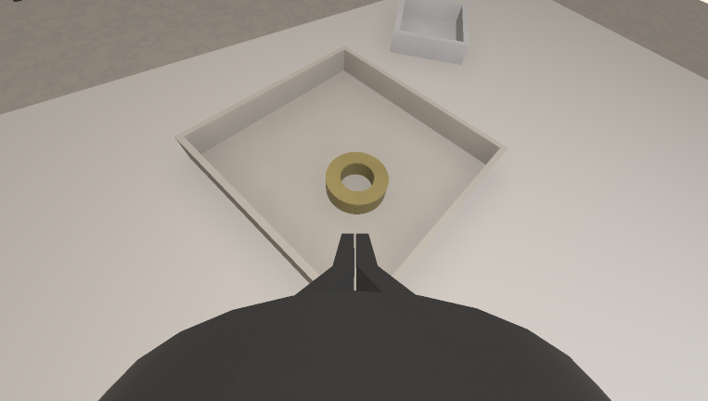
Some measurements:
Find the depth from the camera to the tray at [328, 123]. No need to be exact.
0.31 m

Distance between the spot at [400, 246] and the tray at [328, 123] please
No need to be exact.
0.16 m

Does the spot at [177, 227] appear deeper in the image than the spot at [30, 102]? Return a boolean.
false

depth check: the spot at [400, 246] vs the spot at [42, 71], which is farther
the spot at [42, 71]

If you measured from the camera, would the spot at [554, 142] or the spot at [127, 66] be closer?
the spot at [554, 142]

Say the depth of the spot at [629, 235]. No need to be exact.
0.26 m

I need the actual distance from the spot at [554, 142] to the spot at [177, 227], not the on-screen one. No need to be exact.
0.42 m

